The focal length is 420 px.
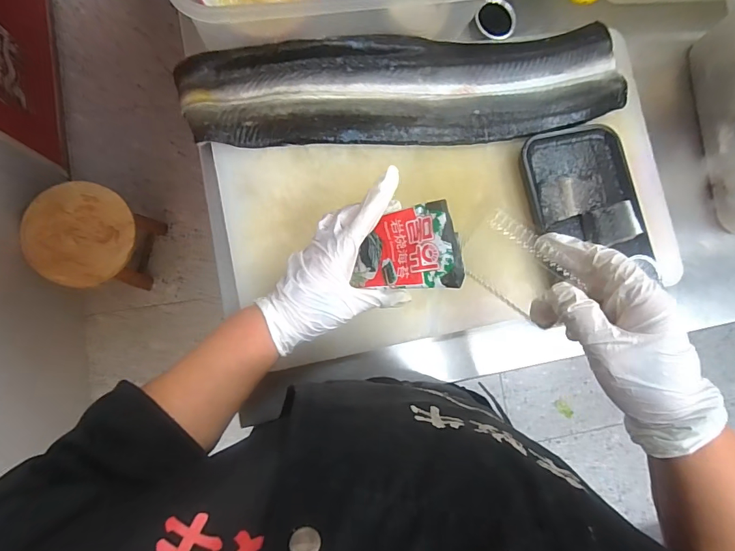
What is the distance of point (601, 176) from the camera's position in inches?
19.89

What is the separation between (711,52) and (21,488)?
33.57 inches

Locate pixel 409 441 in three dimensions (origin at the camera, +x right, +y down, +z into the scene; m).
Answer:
(0.024, 0.093, 0.233)

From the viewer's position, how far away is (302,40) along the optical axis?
0.447 meters

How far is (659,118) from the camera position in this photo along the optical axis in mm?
629

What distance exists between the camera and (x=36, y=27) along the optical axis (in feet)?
3.492

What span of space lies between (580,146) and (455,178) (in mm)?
161

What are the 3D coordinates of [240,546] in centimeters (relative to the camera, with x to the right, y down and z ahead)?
(-5.4, 11.5, 17.8)

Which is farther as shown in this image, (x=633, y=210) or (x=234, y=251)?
(x=633, y=210)

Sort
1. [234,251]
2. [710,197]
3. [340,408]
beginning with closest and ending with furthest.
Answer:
[340,408] < [234,251] < [710,197]

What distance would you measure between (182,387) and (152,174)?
3.585 ft

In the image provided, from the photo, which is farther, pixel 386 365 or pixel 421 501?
pixel 386 365

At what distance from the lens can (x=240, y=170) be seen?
463 mm

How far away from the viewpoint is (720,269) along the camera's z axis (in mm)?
554

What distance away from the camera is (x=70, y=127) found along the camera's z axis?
1.167m

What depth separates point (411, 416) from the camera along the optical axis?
263mm

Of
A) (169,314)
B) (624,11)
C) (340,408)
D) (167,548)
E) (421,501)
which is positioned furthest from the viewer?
(169,314)

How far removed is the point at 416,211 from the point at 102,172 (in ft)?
3.858

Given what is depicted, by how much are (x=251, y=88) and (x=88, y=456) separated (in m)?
0.378

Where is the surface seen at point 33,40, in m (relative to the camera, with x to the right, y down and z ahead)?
(-0.842, -0.594, 1.050)

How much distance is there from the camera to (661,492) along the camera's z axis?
29.0 cm

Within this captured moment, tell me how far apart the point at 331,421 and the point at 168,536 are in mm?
94

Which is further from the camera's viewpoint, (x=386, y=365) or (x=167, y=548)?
(x=386, y=365)
